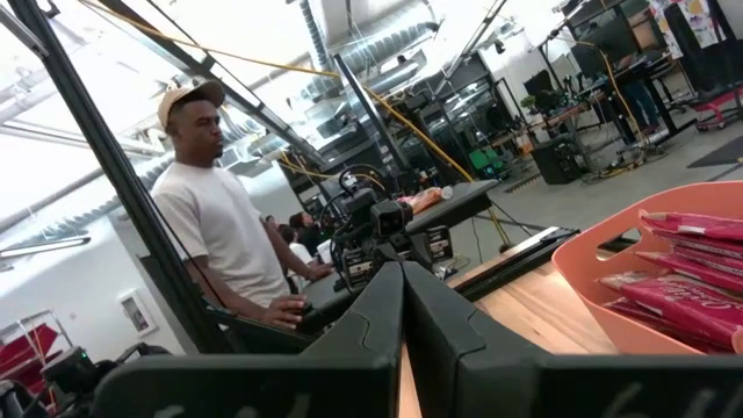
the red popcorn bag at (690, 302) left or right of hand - right
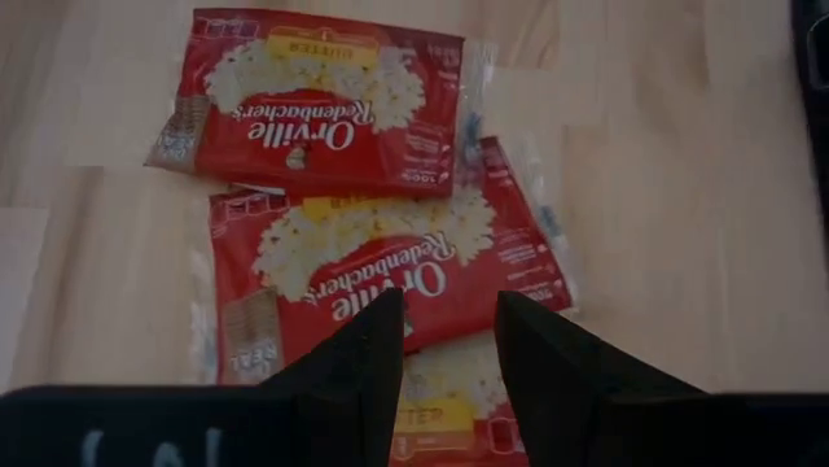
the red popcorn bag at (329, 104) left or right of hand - left
